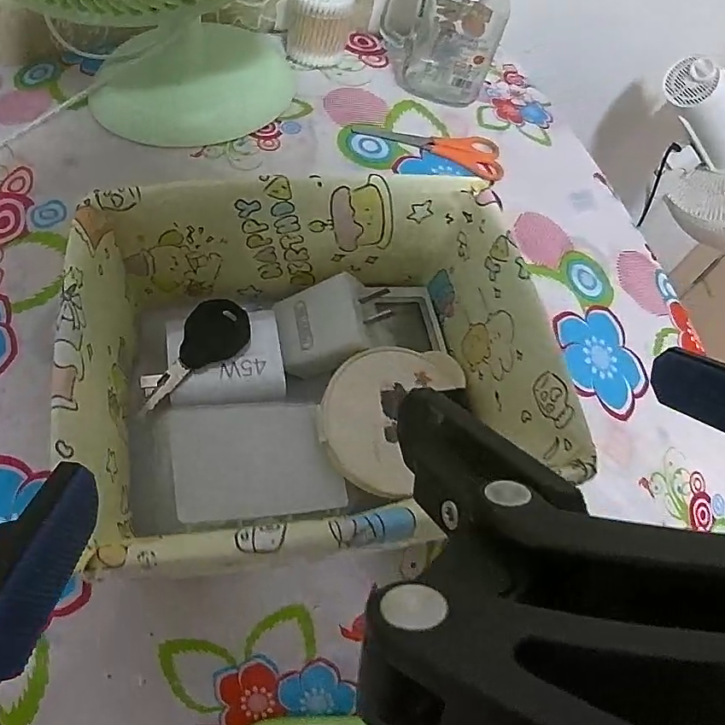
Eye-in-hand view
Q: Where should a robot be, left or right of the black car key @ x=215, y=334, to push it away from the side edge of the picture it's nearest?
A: left
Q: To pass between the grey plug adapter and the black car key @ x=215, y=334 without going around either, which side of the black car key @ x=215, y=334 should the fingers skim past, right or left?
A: right
